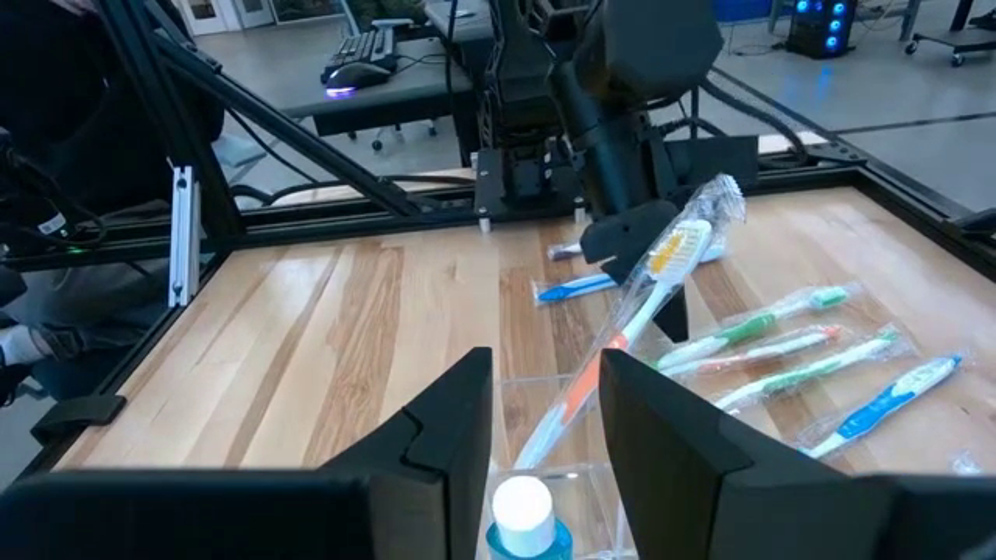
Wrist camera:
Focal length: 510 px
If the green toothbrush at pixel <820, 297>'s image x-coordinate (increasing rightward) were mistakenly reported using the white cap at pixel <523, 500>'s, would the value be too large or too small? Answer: too small
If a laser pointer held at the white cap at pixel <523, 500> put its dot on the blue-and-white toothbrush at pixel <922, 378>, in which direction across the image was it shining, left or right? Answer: right
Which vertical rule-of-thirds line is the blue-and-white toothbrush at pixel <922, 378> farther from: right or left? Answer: left
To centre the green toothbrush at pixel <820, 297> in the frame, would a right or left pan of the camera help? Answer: right
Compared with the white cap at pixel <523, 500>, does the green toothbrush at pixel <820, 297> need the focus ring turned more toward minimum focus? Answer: no
